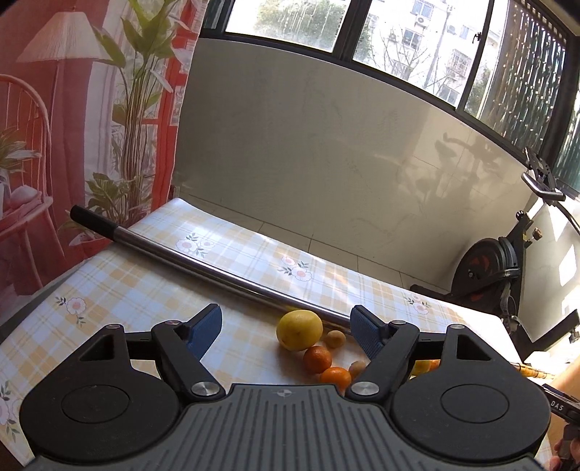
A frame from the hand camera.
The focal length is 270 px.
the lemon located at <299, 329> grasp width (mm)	61
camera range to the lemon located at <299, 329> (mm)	325
